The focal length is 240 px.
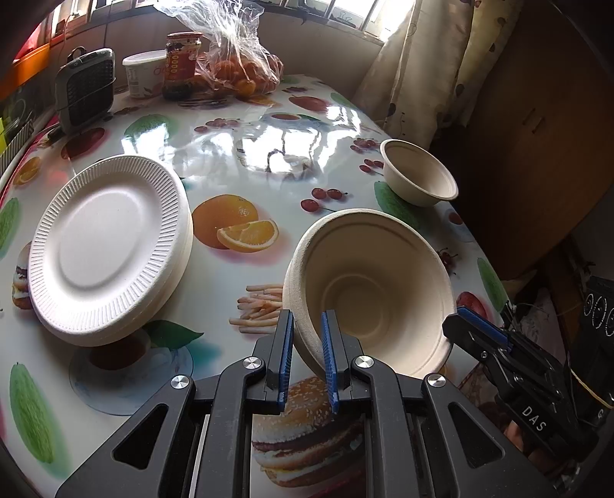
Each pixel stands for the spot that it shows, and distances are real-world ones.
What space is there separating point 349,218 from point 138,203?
0.18 meters

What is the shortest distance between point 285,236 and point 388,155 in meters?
0.22

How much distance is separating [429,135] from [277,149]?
1.624ft

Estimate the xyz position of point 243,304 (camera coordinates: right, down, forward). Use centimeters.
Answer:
(-4.7, 3.6, 17.2)

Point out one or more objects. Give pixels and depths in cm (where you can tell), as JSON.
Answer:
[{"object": "white tub", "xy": [140, 73]}, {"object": "large beige bowl", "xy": [368, 284], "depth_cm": 19.4}, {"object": "small dark fan", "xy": [85, 92]}, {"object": "smaller beige bowl", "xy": [418, 176], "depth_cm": 34.0}, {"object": "fruit-print tablecloth", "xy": [238, 161], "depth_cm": 25.7}, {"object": "curtain", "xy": [422, 69]}]

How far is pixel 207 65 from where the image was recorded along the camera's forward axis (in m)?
0.33

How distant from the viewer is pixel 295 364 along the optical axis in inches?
6.26

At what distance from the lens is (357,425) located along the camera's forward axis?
0.14m

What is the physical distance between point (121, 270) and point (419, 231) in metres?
0.33

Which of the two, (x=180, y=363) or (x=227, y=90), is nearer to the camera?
(x=180, y=363)

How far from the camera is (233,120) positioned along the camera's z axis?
30.8cm

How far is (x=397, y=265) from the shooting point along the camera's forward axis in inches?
7.38

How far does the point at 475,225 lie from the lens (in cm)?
81.5

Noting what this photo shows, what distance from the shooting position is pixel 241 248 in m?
0.20

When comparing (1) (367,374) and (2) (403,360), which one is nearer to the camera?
(1) (367,374)

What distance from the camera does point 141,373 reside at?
119 millimetres

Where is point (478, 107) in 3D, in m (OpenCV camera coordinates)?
(0.747, -0.649, 0.650)

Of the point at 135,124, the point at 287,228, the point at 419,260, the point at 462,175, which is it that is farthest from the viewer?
the point at 462,175
